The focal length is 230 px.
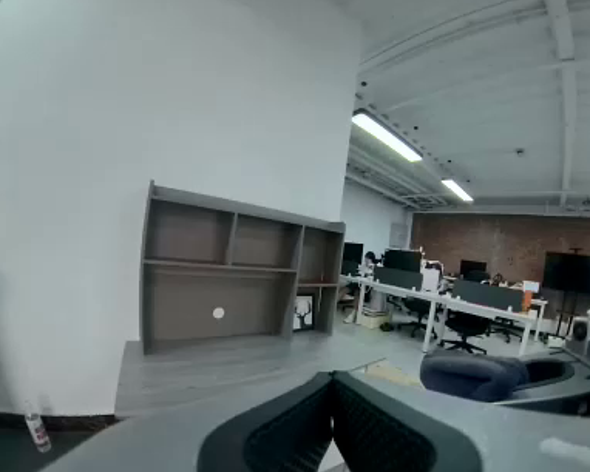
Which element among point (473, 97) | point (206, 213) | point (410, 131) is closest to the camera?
point (206, 213)

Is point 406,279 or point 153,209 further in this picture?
point 406,279

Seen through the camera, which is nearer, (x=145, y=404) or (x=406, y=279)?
(x=145, y=404)

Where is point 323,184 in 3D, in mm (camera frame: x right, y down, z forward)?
(156, -293, 1300)

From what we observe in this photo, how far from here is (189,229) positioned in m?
0.94

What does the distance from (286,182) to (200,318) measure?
0.75 m

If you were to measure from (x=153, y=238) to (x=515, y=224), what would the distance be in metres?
6.15

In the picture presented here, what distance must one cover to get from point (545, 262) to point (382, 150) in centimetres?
404.4

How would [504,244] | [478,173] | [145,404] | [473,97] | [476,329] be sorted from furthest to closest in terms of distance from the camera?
[504,244]
[478,173]
[476,329]
[473,97]
[145,404]

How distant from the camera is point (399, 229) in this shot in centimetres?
504.7

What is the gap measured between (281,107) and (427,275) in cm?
270.4

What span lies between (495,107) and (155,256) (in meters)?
3.25

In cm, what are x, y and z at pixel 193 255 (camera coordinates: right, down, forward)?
(-41.9, 7.5, 95.2)

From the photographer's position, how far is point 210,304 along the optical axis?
988 mm

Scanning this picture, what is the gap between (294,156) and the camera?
1198 mm

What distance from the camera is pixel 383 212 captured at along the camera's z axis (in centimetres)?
510.4

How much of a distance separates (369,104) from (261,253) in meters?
2.48

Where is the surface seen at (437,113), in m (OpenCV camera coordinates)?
(1.665, -1.551, 2.356)

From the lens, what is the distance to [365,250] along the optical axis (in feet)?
15.63

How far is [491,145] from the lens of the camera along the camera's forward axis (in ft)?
8.29

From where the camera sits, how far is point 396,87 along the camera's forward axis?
2165mm

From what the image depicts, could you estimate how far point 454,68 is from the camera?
1620mm

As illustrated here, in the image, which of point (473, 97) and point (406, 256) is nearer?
point (473, 97)
